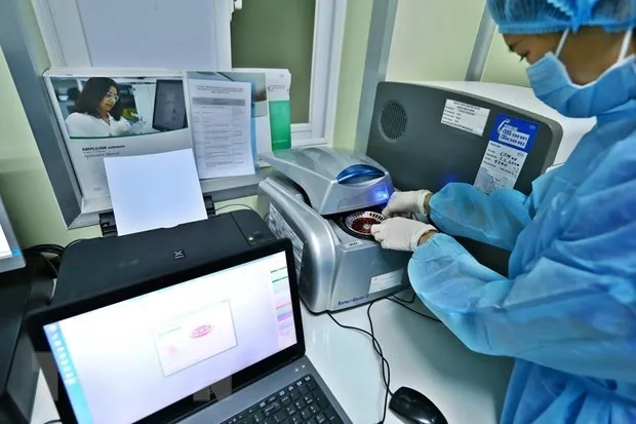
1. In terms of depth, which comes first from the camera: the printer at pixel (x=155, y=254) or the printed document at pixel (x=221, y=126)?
printer
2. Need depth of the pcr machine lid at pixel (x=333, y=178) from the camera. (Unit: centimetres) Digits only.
80.7
